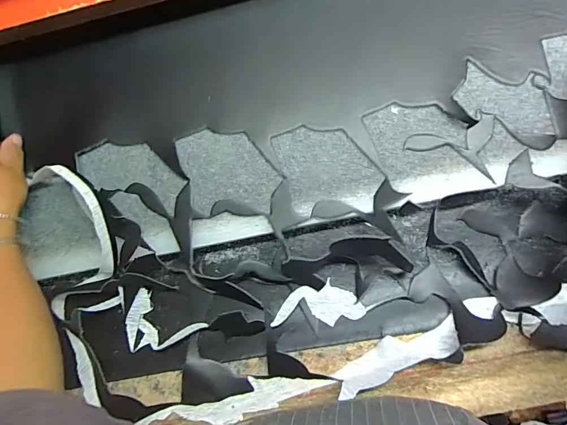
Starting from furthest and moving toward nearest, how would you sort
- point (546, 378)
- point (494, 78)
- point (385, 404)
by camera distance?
point (494, 78)
point (546, 378)
point (385, 404)

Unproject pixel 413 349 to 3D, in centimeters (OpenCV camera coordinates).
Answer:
(14.4, 15.2, 42.5)

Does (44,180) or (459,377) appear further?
(44,180)

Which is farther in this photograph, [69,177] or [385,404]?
[69,177]

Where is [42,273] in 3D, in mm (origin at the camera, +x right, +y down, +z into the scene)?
(-288, 72, 457)

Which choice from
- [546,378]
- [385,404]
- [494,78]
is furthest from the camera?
[494,78]

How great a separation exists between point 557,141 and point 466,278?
7.19 inches

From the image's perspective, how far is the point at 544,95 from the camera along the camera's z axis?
1.421 ft

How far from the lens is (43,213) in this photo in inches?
18.37

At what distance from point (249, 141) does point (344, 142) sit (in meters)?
0.112

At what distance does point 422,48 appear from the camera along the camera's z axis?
0.451 meters

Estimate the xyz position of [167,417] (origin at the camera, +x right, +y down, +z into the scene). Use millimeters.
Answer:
(-133, 235, 441)

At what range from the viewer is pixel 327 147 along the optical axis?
45.0cm

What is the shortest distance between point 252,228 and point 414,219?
197 mm

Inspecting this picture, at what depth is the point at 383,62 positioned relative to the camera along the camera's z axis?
0.453m

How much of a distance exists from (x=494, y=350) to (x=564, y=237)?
0.514 feet

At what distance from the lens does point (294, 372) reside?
1.447 ft

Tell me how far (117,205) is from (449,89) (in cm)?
41.0

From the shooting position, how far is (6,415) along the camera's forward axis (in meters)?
0.307

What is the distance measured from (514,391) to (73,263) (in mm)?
509

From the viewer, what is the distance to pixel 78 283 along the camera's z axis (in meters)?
0.485

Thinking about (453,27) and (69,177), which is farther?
(453,27)

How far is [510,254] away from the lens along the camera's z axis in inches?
17.73
